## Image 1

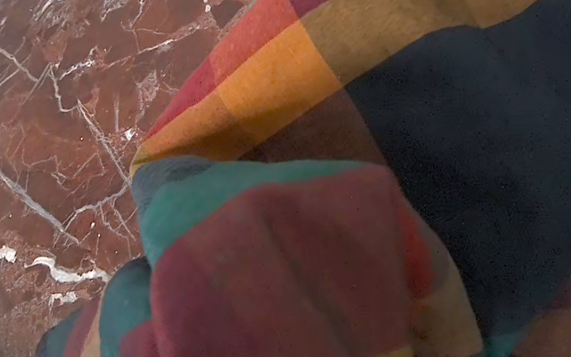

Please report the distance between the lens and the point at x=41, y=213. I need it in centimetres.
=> Around 44.6 cm.
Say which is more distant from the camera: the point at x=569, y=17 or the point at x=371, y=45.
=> The point at x=569, y=17.
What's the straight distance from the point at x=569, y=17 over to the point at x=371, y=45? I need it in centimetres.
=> Around 8.7 cm.
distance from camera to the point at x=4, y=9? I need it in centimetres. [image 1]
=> Around 58.2 cm.
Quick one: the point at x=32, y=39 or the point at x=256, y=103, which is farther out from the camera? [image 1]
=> The point at x=32, y=39.
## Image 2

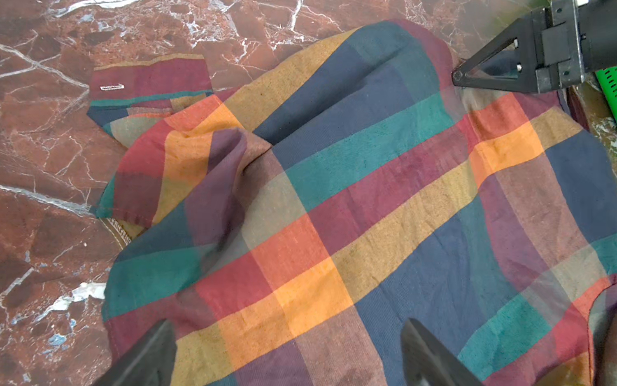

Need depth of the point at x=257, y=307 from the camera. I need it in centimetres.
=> Around 21.0 cm.
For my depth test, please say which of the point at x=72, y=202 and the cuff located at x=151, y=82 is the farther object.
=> The cuff located at x=151, y=82.
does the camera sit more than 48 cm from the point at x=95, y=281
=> No.
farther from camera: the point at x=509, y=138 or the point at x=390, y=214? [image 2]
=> The point at x=509, y=138.
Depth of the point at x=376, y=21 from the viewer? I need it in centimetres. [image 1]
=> Around 17.5 cm.
